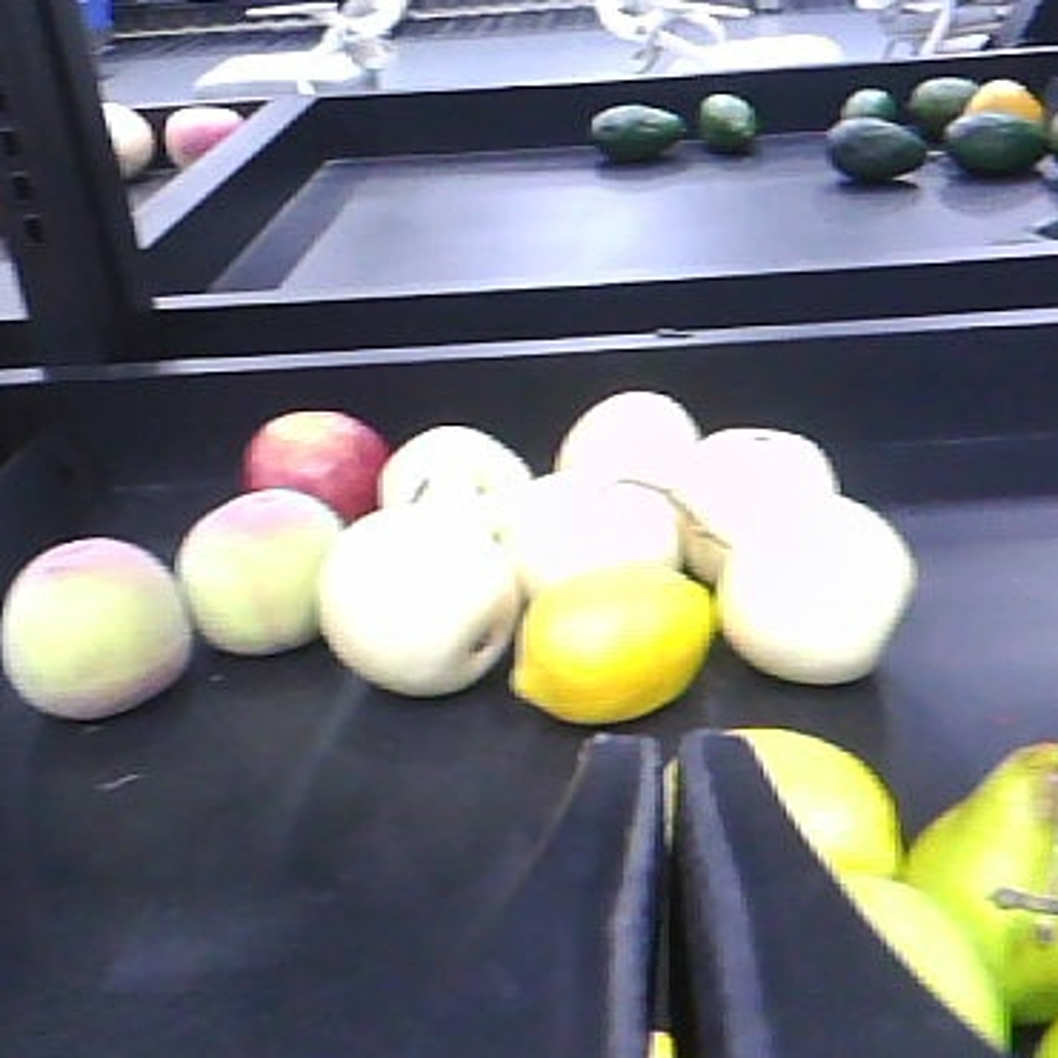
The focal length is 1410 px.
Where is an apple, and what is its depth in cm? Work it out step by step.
Pixel: (95, 633)
Endpoints: (62, 543), (118, 711)
Apparent size = √((118 − 62)² + (711 − 543)²) = 177 px
True size ≈ 8.0 cm
Distance from the camera = focal length × true size / apparent size = 1410 × 8.0 / 177 = 63.7 cm
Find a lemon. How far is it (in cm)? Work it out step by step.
Pixel: (616, 639)
Endpoints: (516, 644), (710, 644)
Apparent size = 710 − 516 = 194 px
True size ≈ 8.3 cm
Distance from the camera = focal length × true size / apparent size = 1410 × 8.3 / 194 = 60.3 cm
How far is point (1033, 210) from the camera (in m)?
1.26
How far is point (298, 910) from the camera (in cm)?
51.4
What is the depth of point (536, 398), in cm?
83.1
